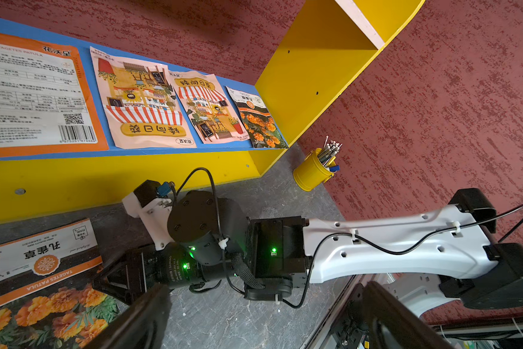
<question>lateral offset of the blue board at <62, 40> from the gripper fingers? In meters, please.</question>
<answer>0.291 meters left.</answer>
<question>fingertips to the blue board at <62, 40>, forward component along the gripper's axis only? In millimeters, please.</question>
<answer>281 millimeters.</answer>
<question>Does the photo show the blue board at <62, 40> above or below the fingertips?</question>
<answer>Above.</answer>
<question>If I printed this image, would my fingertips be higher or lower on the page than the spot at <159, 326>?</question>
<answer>Higher.</answer>
